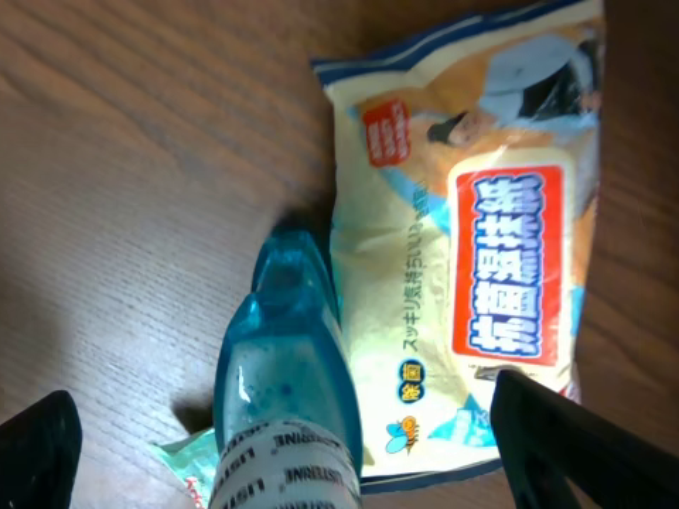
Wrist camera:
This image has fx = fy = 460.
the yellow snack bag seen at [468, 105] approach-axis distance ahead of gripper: 4.1 inches
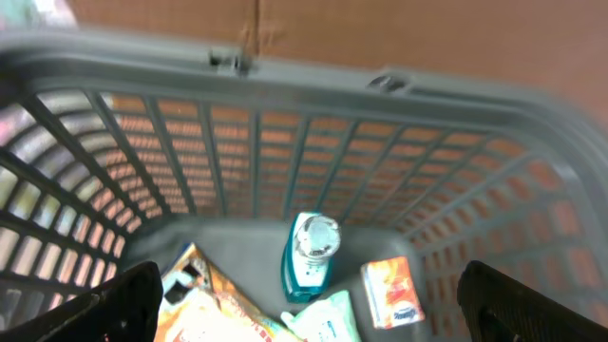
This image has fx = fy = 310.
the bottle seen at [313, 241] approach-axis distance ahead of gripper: 6.0 inches
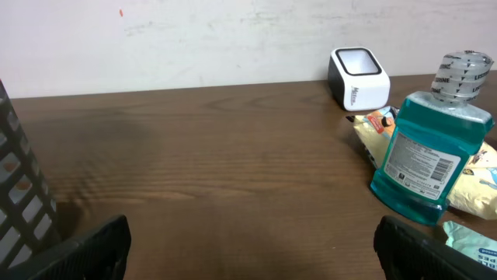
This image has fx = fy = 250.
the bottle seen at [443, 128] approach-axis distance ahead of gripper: 5.3 inches
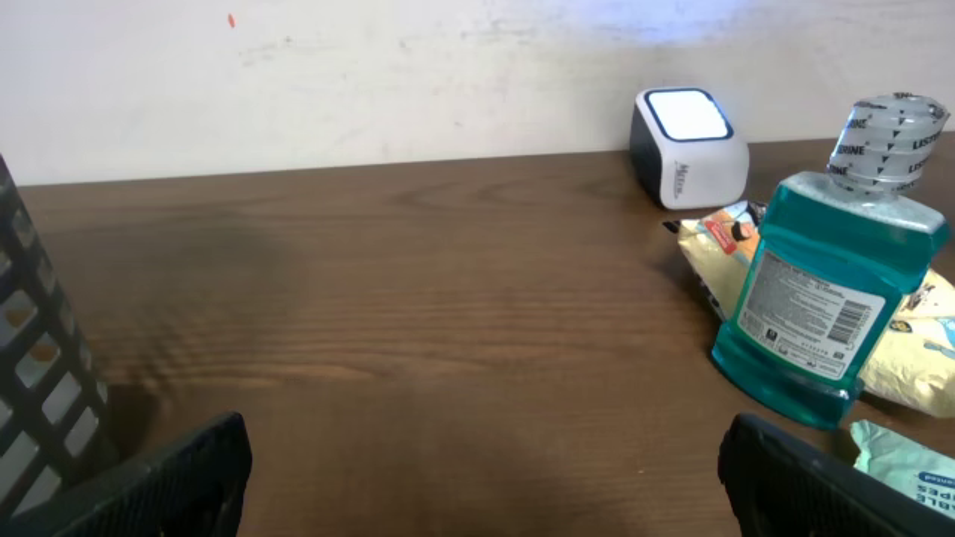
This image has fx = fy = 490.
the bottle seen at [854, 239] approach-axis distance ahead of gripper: 5.3 inches
